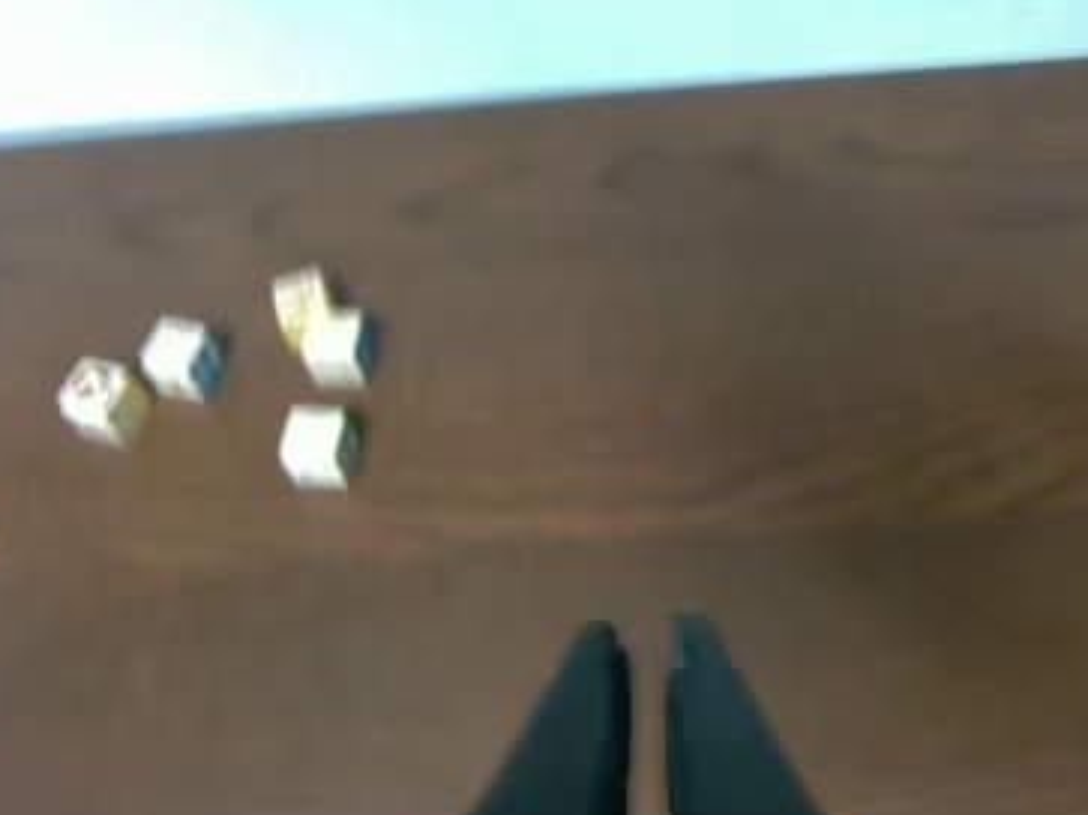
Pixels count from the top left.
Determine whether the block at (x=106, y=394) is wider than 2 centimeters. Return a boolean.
True
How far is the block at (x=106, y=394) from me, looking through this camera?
Approx. 0.543 meters.
